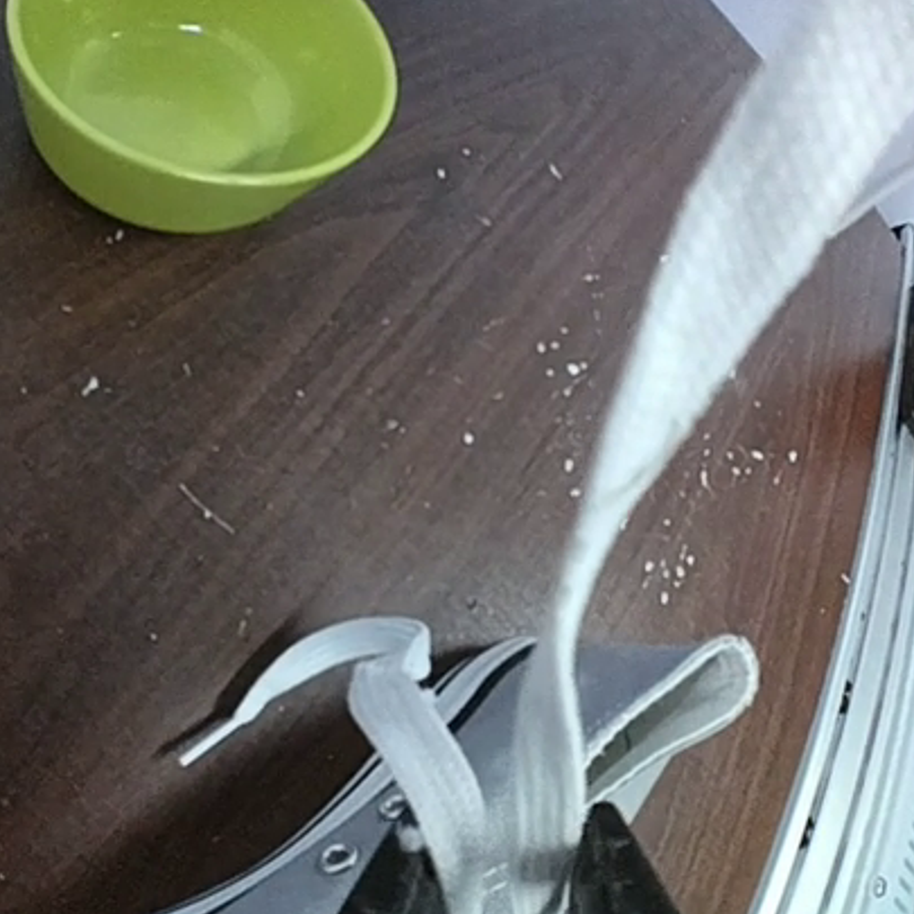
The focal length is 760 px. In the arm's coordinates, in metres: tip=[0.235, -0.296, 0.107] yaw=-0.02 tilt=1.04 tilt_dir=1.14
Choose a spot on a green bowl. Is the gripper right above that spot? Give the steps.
Green bowl: pixel (204, 71)
Spot straight below the gripper: (510, 837)
Offset right in the image ≈ -0.068 m
Offset up in the image ≈ 0.207 m
Image right, in the arm's axes = (cos(yaw), sin(yaw)) = (cos(-0.02), sin(-0.02)) = (1.000, -0.020)
Image up, in the arm's axes = (-sin(yaw), cos(yaw)) = (0.020, 1.000)
Move = offset right × image right + offset up × image up = -0.068 × (1.000, -0.020) + 0.207 × (0.020, 1.000) = (-0.064, 0.208) m
Target = tip + move = (0.235, -0.296) + (-0.064, 0.208) = (0.171, -0.088) m
Distance to move = √((-0.064)² + 0.208²) = 0.218 m
Lined up (within 0.02 m)? 0.218 ≥ 0.02, so no
